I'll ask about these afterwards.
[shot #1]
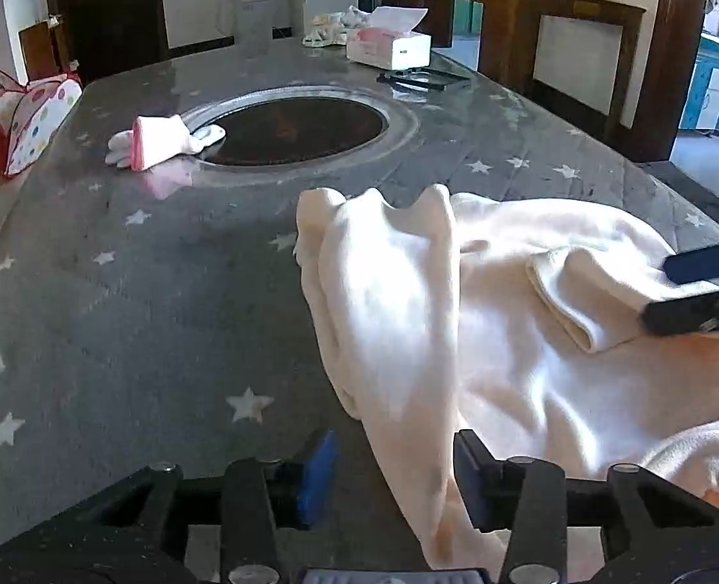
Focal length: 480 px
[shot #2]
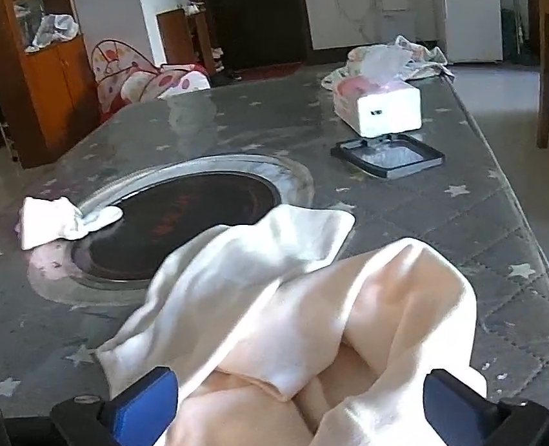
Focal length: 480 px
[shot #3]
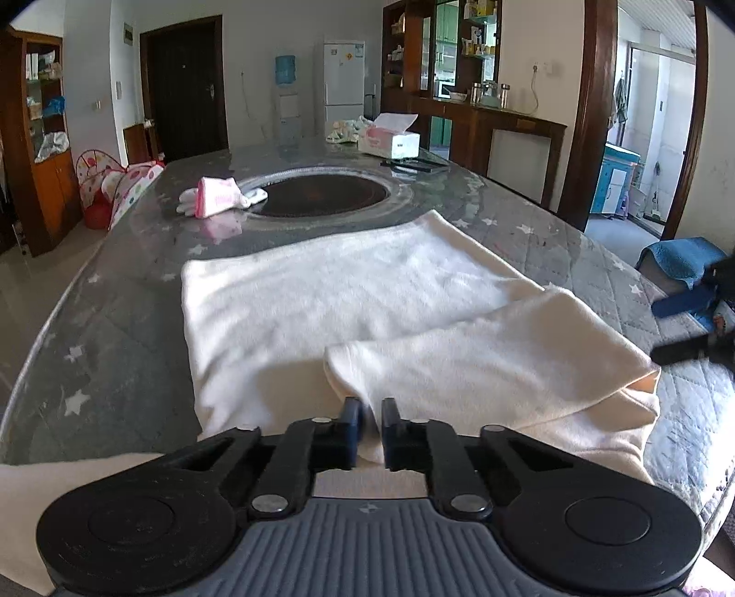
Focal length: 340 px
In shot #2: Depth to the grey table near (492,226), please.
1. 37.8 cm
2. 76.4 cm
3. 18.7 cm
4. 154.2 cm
1
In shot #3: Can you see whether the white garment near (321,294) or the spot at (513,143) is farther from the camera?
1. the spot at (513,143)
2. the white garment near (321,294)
1
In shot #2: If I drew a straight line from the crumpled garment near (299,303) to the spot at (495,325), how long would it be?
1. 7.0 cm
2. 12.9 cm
2
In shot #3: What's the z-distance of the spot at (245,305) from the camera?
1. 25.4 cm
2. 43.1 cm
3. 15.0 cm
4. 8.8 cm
1
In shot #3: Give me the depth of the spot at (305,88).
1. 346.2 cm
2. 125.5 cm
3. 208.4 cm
1
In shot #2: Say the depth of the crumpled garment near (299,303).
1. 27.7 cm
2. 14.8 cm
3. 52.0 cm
1
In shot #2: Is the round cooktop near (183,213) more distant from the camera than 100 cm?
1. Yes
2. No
2
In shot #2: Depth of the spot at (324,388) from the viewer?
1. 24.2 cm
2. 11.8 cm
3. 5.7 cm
1
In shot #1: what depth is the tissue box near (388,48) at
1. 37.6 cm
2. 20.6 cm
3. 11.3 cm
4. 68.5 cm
4
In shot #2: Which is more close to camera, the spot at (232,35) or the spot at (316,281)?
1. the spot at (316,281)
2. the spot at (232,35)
1
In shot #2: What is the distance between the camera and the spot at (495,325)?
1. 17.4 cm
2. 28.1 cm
2
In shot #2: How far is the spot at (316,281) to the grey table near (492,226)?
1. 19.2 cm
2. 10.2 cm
1
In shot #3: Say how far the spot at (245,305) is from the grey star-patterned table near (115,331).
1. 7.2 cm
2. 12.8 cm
2
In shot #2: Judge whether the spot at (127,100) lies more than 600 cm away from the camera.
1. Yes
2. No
2
